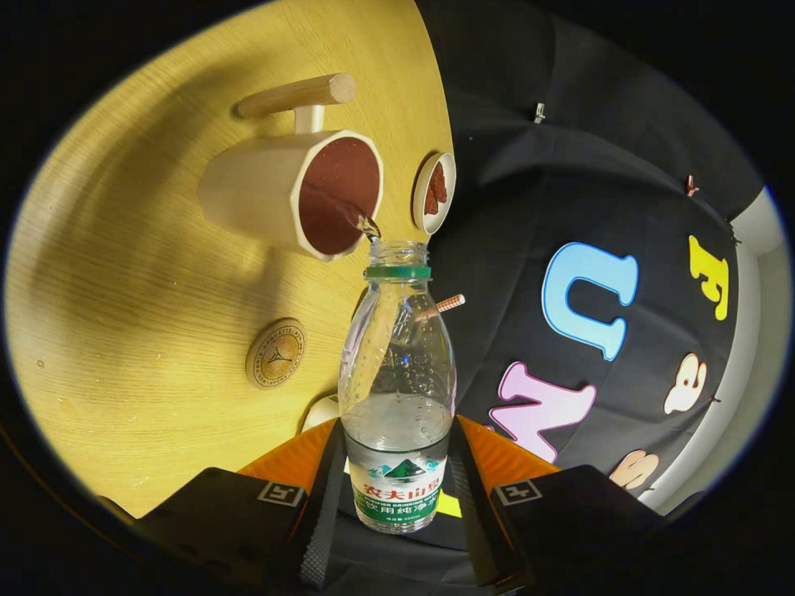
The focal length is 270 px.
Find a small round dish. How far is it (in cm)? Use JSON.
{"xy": [435, 192], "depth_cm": 56.1}
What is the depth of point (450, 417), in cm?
12.1
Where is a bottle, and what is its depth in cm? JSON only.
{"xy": [397, 389], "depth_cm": 11.0}
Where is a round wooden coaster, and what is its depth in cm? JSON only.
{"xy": [276, 353], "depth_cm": 26.5}
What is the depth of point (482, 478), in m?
0.081
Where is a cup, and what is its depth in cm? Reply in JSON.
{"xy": [294, 192], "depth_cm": 9.7}
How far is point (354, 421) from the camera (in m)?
0.114
